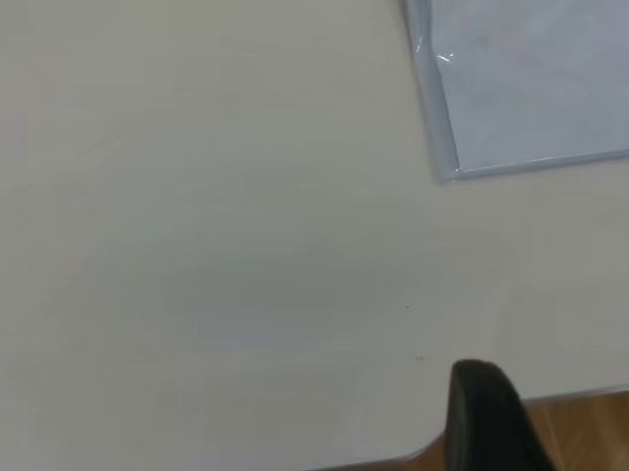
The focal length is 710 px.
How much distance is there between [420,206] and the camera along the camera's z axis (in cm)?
53.8

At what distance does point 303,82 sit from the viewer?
0.59 m

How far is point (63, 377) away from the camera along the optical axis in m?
0.48

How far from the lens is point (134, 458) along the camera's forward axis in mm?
456

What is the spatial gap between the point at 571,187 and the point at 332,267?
0.19 meters

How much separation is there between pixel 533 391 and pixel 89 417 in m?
0.29

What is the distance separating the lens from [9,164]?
55.6 centimetres

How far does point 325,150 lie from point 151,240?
15.1 centimetres

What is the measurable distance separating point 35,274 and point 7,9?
0.26 metres

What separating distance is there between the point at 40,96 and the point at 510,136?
37.8 centimetres

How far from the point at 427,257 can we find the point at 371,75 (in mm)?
169

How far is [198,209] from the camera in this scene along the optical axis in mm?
538

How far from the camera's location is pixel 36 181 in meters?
0.55

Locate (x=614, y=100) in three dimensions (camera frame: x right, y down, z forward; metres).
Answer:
(0.237, -0.107, 0.577)

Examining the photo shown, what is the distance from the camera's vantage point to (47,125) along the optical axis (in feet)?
1.88

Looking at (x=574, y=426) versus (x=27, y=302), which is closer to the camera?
(x=27, y=302)

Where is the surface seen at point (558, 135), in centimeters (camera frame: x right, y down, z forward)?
(18.9, -7.7, 56.3)

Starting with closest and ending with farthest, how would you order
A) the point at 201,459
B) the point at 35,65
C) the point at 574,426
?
the point at 201,459
the point at 35,65
the point at 574,426

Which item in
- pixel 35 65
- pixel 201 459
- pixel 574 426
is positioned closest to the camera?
pixel 201 459

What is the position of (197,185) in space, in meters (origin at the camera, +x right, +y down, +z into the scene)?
(-0.089, -0.038, 0.547)

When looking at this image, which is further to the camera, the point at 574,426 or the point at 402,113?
the point at 574,426

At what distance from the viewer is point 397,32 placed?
0.61m

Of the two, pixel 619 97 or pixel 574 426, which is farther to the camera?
pixel 574 426
